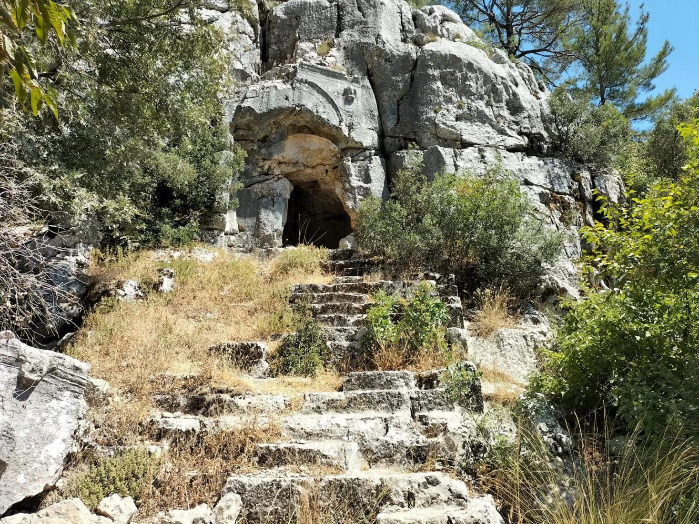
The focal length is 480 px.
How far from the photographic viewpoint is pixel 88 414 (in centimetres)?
409

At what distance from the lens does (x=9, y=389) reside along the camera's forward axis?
11.9ft

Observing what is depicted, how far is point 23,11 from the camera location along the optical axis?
62.9 inches

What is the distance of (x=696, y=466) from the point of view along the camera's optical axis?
3338 millimetres

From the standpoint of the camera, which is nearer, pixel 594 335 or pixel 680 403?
pixel 680 403

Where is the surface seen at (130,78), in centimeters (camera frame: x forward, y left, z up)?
(764, 345, 290)

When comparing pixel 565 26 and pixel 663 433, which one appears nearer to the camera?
pixel 663 433

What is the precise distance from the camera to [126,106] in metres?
7.52

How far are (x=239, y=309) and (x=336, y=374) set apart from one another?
2.34 metres

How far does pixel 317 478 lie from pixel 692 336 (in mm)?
3509

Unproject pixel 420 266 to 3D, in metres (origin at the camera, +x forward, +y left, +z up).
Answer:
(8.66, -1.28, -0.08)

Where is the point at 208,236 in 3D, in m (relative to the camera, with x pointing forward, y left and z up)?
(11.18, 3.25, 0.58)

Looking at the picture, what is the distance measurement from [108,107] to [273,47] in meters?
7.51

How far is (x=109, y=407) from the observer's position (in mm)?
4277

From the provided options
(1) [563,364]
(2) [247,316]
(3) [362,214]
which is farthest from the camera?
(3) [362,214]

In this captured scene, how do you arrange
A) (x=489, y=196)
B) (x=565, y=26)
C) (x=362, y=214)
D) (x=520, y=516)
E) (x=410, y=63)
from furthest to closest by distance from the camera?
(x=565, y=26) → (x=410, y=63) → (x=362, y=214) → (x=489, y=196) → (x=520, y=516)

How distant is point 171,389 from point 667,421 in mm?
4394

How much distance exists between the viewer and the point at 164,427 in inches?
166

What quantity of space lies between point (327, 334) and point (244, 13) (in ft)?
18.6

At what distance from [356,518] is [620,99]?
1732cm

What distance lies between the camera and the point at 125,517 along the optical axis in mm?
3223

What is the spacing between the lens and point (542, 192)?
37.4 feet

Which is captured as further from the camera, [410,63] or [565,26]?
[565,26]
